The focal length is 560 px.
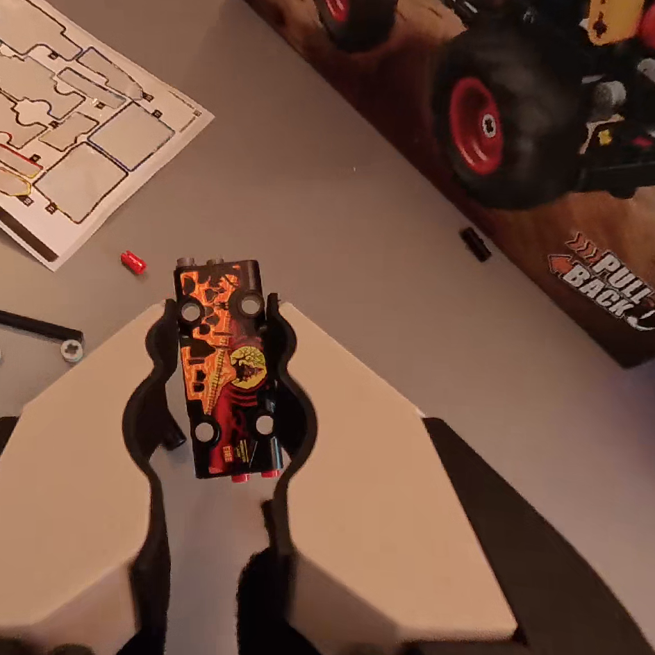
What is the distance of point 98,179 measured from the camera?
8.60 inches

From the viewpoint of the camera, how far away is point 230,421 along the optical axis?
5.53 inches

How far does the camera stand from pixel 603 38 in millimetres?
200

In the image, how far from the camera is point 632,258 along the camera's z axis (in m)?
0.234

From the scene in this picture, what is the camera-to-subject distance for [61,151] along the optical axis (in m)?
0.217

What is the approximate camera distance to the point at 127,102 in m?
0.242
